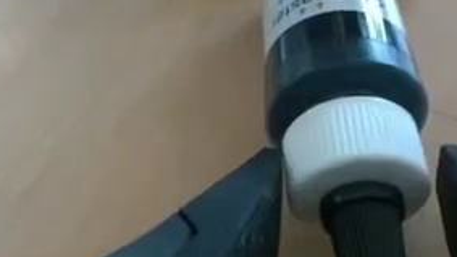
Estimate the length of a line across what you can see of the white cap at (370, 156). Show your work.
Actual span ~ 2.5 cm
Endpoints: (284, 161), (424, 154)
Apparent span = sqrt((424 - 284)**2 + (161 - 154)**2) = 140 px
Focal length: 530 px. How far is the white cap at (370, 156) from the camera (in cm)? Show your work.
Distance from the camera = focal length * actual span / apparent span = 530 * 2.5 / 140 = 9.5 cm
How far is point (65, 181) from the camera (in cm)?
13.1
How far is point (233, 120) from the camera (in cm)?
13.9
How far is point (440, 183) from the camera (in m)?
0.103
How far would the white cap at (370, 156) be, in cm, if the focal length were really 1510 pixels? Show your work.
Distance from the camera = focal length * actual span / apparent span = 1510 * 2.5 / 140 = 27.0 cm
